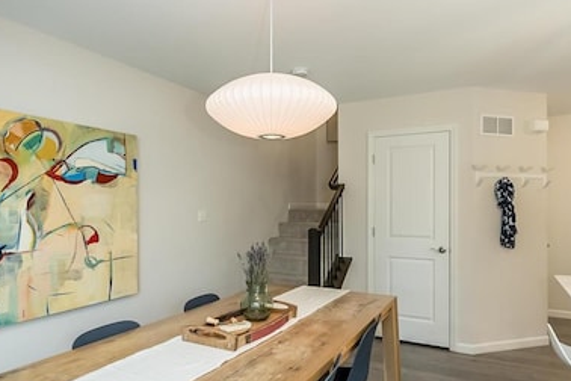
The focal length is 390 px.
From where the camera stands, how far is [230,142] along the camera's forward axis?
4.10 m

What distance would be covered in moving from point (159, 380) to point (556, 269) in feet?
15.7

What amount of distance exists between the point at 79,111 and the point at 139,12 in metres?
0.84

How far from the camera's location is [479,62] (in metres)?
2.98

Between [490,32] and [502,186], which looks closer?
[490,32]

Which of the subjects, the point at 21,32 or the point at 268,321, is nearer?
the point at 268,321

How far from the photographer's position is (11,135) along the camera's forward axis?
225cm

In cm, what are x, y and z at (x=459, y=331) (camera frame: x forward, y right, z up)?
(349, 161, -131)

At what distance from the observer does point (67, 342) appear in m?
2.53

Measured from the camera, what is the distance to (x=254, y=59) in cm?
292

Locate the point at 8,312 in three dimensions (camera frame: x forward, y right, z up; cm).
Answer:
(219, -154, -68)

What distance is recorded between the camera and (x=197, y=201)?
3.65 meters

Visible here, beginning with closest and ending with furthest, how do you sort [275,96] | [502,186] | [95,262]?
[275,96], [95,262], [502,186]

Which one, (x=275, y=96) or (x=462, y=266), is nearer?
(x=275, y=96)

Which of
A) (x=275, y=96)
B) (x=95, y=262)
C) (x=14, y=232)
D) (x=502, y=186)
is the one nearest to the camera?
(x=275, y=96)

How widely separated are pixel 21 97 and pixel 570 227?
5.30 m

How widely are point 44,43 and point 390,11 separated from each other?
2.07 metres

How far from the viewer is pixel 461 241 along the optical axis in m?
3.54

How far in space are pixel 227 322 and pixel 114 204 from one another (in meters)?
1.50

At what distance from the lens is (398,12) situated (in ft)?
7.34

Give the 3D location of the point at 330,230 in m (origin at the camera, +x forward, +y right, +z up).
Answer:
(4.05, 0.47, -0.42)

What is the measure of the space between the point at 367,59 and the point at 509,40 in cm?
91

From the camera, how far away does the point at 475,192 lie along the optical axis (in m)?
3.56
